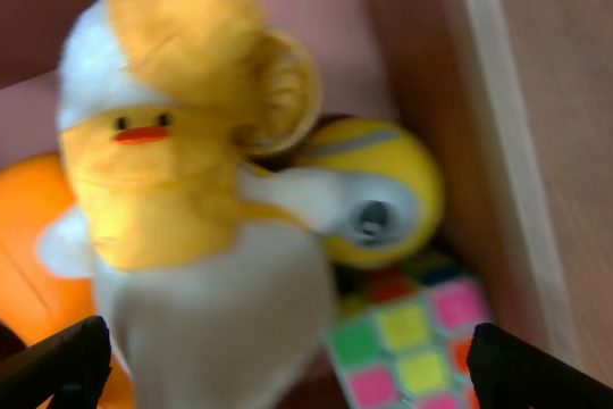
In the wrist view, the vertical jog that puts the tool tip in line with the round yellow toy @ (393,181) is 25mm up.
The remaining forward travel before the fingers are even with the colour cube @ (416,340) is 24mm.
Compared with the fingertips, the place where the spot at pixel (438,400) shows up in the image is lower.
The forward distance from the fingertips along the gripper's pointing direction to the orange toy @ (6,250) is 32mm.
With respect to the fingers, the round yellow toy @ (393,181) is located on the right.
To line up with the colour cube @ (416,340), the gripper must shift right.
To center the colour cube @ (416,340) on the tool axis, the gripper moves 44mm right and 26mm down.
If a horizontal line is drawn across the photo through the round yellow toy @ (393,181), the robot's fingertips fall below it.
